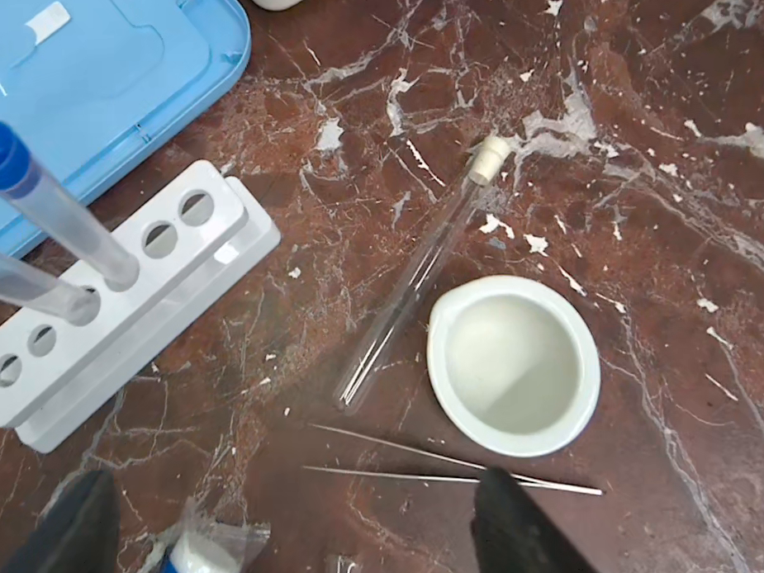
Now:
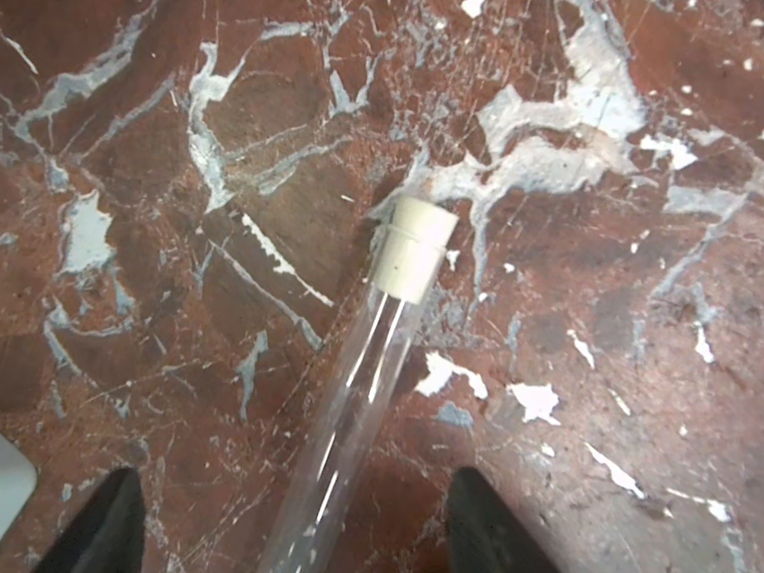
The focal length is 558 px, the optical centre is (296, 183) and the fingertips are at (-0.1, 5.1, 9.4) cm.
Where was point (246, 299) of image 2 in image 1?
[403, 176]
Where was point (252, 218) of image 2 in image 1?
[411, 142]
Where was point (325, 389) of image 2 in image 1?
[435, 221]
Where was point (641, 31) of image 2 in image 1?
[597, 100]
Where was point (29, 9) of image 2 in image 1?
[321, 39]
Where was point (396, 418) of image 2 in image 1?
[468, 240]
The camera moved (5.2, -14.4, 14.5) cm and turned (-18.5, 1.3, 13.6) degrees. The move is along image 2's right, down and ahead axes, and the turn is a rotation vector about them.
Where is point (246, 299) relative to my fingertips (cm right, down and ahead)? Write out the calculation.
Same point in image 1: (403, 176)
Lens distortion: small
With the camera's turn undone = (403, 176) rotated by (18.5, -1.3, -13.6) degrees = (369, -35)
Shift in y = -35 − 299 = -334 px
Pixels from centre = -35 − 183 = -218 px
Depth = (focal length × move down − pixels from centre × move ahead) / shift = (558 × (-14.4) − (-218) × 14.5) / (-334) = (-8035.2 − (-3161)) / (-334) = -4874.2 / (-334) = 14.6 cm
Right of the camera ≈ -1.3 cm
Down from the camera ≈ 2.8 cm
From the fingertips = (right, down, depth) − fingertips = (-1.3, 2.8, 14.6) − (-0.1, 5.1, 9.4) = (-1.2, -2.3, 5.2) cm
Between the fingers? no
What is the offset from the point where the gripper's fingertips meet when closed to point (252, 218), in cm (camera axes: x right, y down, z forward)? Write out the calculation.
Same point in image 1: (411, 142)
Lens distortion: small
With the camera's turn undone = (411, 142) rotated by (18.5, -1.3, -13.6) degrees = (371, -76)
Shift in y = -76 − 218 = -294 px
Pixels from centre = -76 − 183 = -259 px
Depth = (focal length × move down − pixels from centre × move ahead) / shift = (558 × (-14.4) − (-259) × 14.5) / (-294) = (-8035.2 − (-3755.5)) / (-294) = -4279.7 / (-294) = 14.6 cm
Right of the camera = (x − centre x) × depth / focal length = (252 − 296) × 14.6 / 558 = -1.2 cm
Down from the camera = (y − centre y) × depth / focal length = (218 − 183) × 14.6 / 558 = 0.9 cm
From the fingertips = (right, down, depth) − fingertips = (-1.2, 0.9, 14.6) − (-0.1, 5.1, 9.4) = (-1.1, -4.2, 5.2) cm
Between the fingers? no
